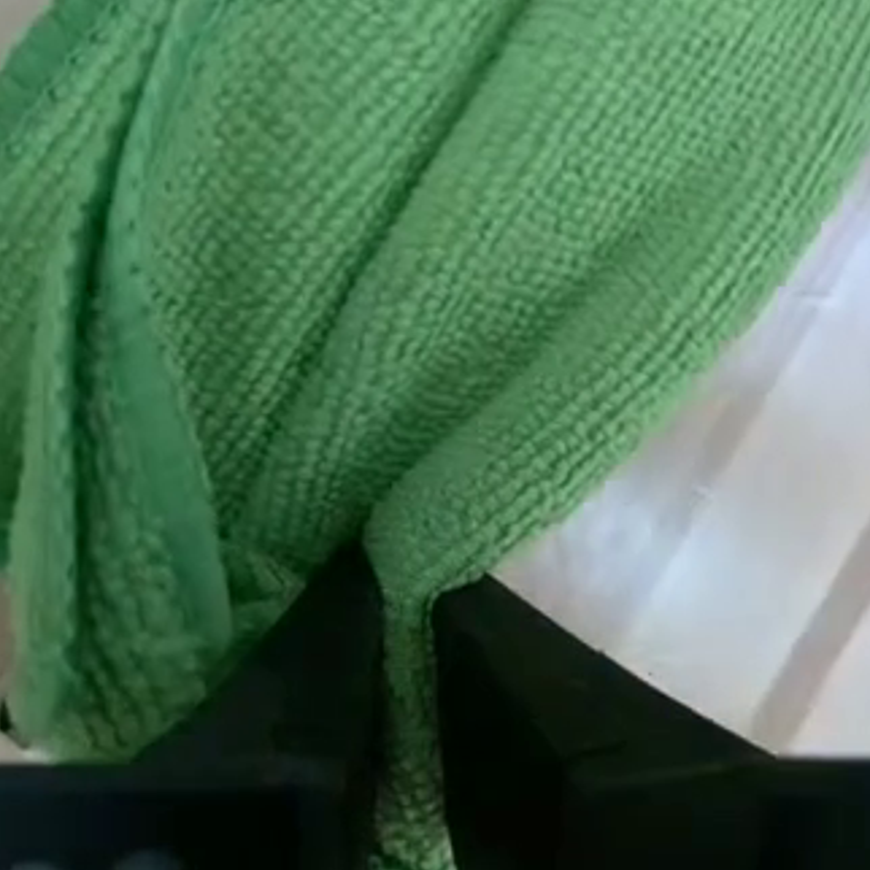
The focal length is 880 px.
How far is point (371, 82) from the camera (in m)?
0.093
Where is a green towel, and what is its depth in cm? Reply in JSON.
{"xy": [385, 195], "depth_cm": 9.7}
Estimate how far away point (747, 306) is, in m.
0.103
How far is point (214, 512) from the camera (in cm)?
9.8
